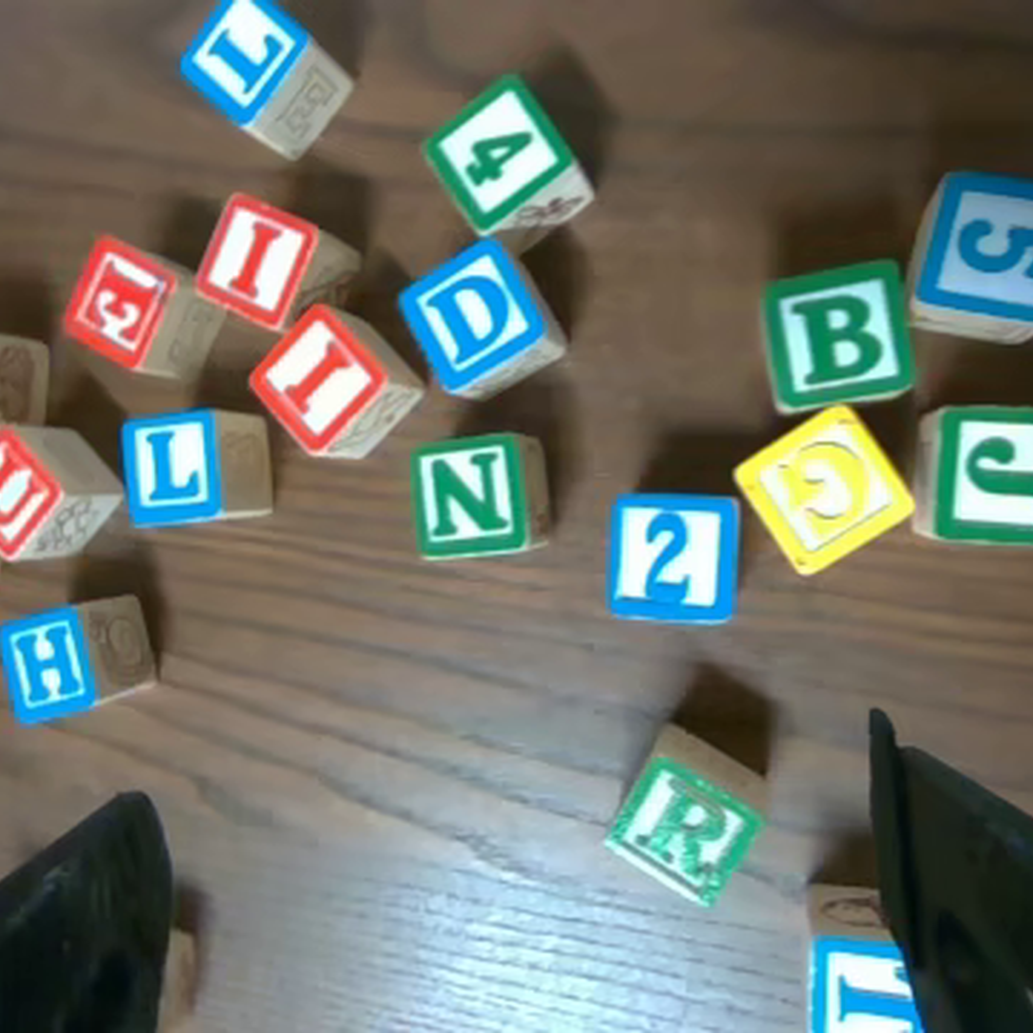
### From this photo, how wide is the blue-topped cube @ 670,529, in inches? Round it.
About 1 in

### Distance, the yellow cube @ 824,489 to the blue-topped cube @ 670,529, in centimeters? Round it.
About 4 cm

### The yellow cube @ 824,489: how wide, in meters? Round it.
About 0.03 m

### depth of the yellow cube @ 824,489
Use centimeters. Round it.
About 21 cm

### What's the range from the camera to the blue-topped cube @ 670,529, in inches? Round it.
About 9 in

